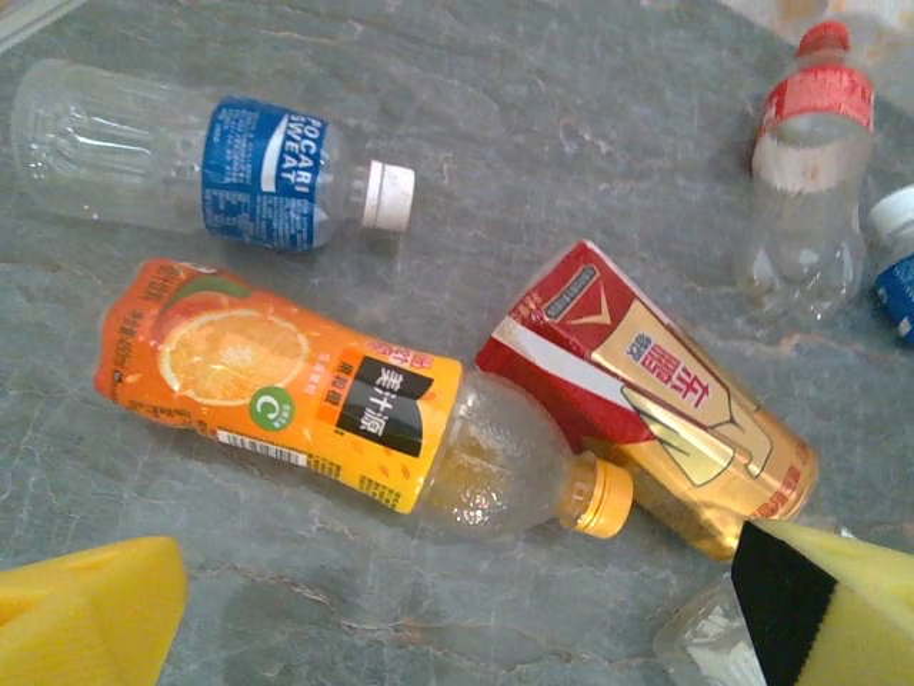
For the white-capped blue-labelled bottle at (x=119, y=149) versus the orange juice bottle at (x=210, y=356) in the camera frame, the vertical direction is up.
Centring the orange juice bottle at (x=210, y=356) horizontally in the photo means moving it to the right.
To be in the horizontal centre of the wrist-camera image, the white-capped blue-labelled bottle at (x=119, y=149) would need to be nudged to the right.
